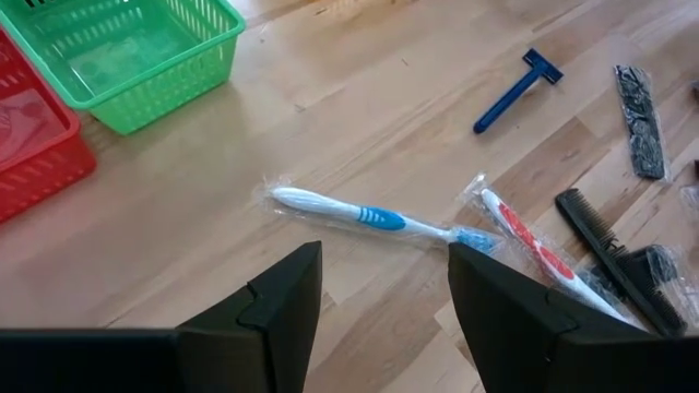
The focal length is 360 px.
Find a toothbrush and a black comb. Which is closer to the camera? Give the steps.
Toothbrush: pixel (379, 218), depth ≈ 24.3 cm
Black comb: pixel (625, 265), depth ≈ 27.0 cm
Comparison: 24.3 < 27.0
Closer: toothbrush
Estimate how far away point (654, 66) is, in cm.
36.9
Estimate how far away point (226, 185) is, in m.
0.245
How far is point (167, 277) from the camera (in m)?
0.218
